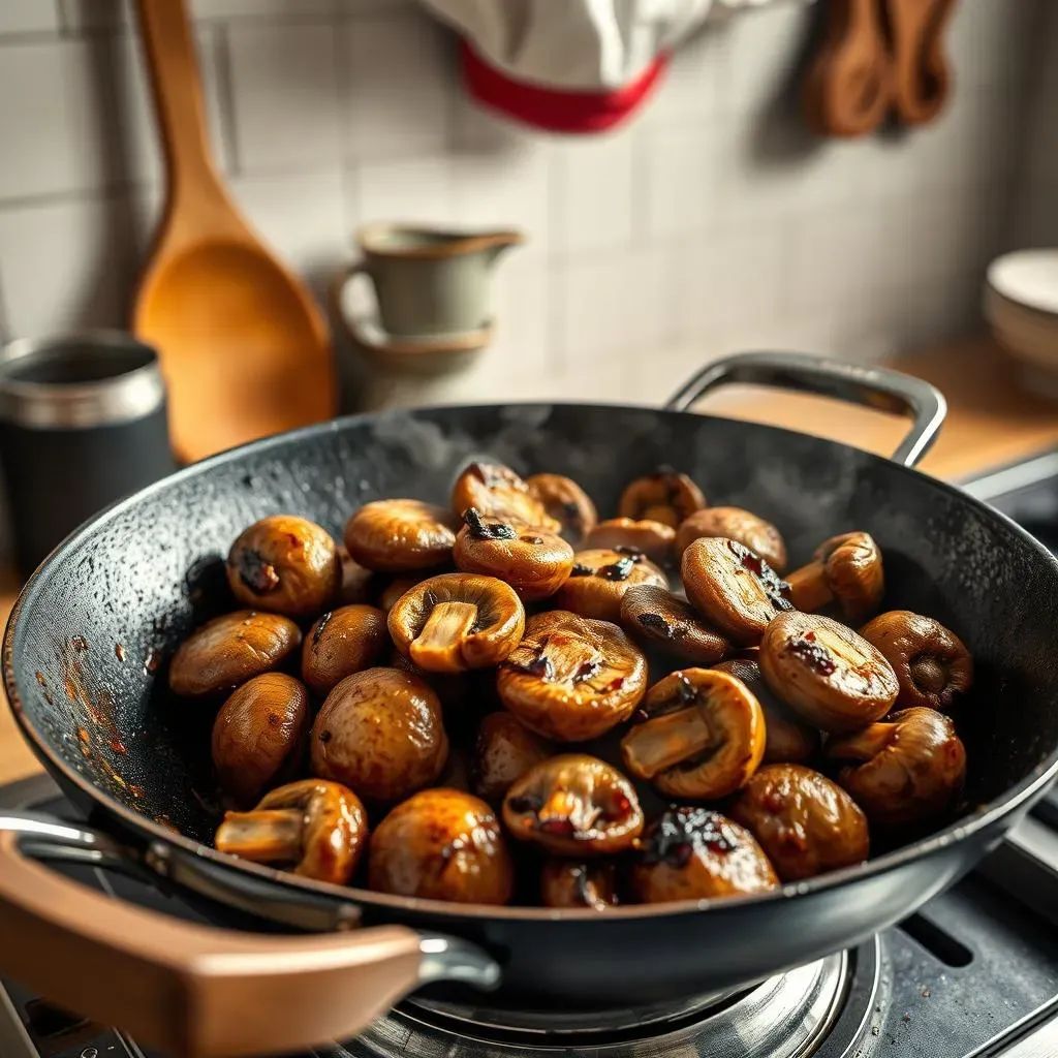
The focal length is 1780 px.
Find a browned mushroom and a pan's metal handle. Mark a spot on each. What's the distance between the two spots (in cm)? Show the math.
Browned mushroom: pixel (301, 831), depth ≈ 46.9 cm
Pan's metal handle: pixel (830, 384), depth ≈ 65.5 cm
Difference in the image plane ≈ 21.6 cm
Depth difference = 65.5 - 46.9 = 18.6 cm
Straight-line distance = sqrt(difference in the image plane^2 + depth difference^2) = sqrt(21.6^2 + 18.6^2) = 28.5 cm
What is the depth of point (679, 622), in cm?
52.6
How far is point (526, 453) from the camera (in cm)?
67.6
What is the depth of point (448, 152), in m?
0.86
